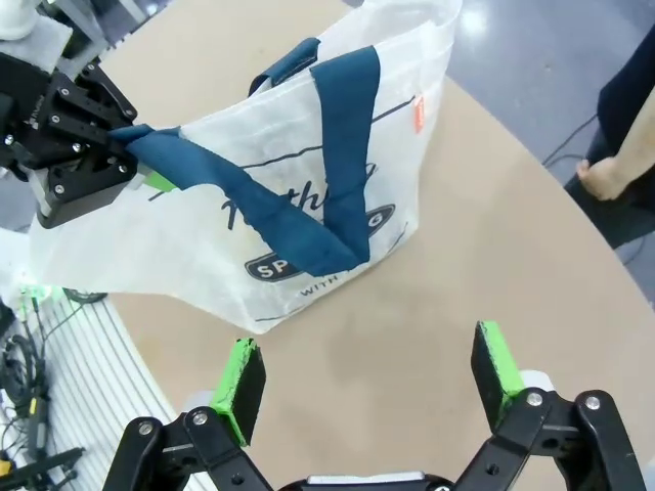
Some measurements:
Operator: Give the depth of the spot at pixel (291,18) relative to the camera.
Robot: ~0.555 meters.
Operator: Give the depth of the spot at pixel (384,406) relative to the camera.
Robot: ~0.416 meters.
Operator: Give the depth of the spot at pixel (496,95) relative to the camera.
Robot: ~1.287 meters.
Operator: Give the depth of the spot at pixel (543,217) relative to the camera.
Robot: ~0.430 meters.
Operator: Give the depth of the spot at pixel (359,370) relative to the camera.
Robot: ~0.429 meters.
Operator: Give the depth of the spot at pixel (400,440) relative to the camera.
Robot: ~0.405 meters.
